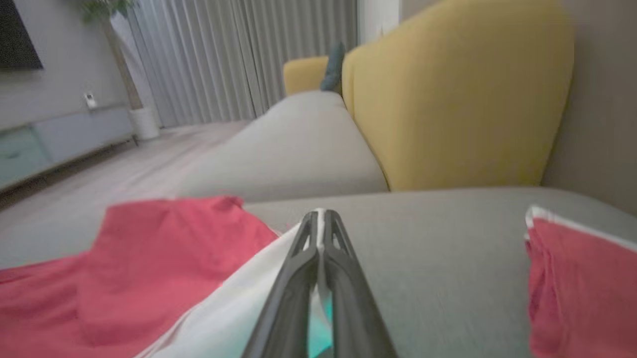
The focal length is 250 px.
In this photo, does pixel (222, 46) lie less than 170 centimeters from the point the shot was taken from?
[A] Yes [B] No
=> [B]
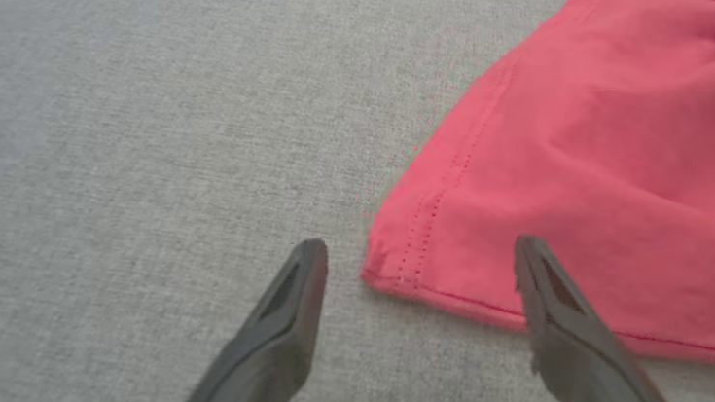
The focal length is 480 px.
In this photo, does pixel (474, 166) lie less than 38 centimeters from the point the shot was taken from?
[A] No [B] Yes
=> [B]
